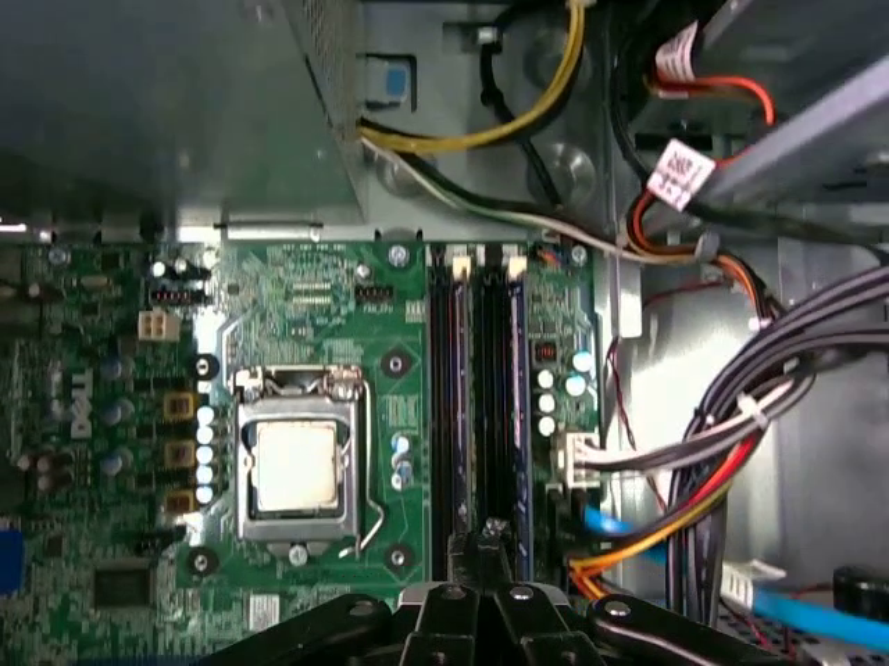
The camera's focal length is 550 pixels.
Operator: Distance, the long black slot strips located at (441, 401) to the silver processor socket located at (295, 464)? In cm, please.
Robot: Roughly 6.0 centimeters in a straight line.
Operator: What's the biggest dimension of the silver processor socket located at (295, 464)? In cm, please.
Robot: It measures roughly 6.6 centimeters.
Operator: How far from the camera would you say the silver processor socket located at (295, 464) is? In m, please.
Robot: It's about 0.207 meters away.
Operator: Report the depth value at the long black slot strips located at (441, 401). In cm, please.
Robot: Around 21.3 centimeters.
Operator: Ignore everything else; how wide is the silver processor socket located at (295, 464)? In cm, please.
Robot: About 4.6 centimeters.
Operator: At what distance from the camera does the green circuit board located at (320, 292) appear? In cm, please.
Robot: Estimated at 21.8 centimeters.
